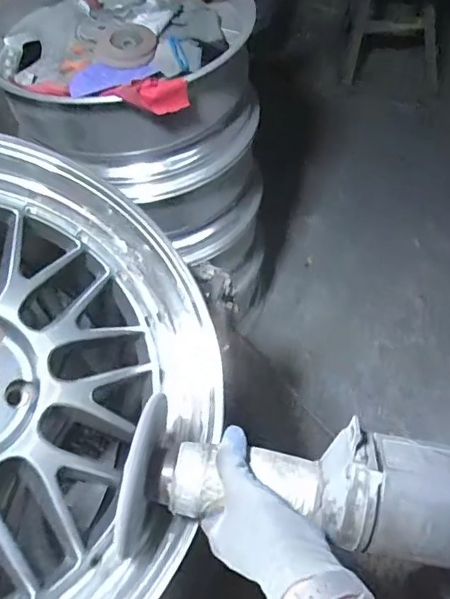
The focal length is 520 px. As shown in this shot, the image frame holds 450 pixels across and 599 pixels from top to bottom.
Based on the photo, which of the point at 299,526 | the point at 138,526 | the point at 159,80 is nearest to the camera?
the point at 299,526

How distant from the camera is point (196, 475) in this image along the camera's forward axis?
1.640 feet

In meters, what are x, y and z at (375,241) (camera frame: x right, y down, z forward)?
(0.472, -0.183, 1.587)

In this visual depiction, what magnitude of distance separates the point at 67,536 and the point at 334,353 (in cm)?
103.4

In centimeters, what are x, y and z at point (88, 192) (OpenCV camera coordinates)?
(-16.0, -12.7, 60.9)

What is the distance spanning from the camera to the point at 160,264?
643 millimetres

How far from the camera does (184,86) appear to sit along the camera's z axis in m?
0.777

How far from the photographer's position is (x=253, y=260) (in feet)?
4.894

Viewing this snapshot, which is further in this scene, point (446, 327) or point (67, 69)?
point (446, 327)

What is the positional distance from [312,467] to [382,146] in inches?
68.69

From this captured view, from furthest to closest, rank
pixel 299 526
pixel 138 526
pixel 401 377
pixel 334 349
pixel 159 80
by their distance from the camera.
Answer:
1. pixel 334 349
2. pixel 401 377
3. pixel 159 80
4. pixel 138 526
5. pixel 299 526

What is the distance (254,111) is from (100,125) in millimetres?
316

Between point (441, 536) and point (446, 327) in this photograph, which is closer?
point (441, 536)

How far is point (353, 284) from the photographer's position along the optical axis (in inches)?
59.95

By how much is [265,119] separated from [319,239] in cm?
64.7

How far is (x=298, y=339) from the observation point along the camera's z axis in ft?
4.815

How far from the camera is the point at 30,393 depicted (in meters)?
0.560

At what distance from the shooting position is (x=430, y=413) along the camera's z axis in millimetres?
1252

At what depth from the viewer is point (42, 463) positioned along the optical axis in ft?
1.714

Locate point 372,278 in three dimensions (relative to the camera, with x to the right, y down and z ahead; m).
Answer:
(0.440, -0.066, 1.529)

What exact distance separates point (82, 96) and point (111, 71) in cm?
6.8

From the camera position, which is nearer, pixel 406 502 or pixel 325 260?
pixel 406 502

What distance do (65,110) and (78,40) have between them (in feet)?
0.444
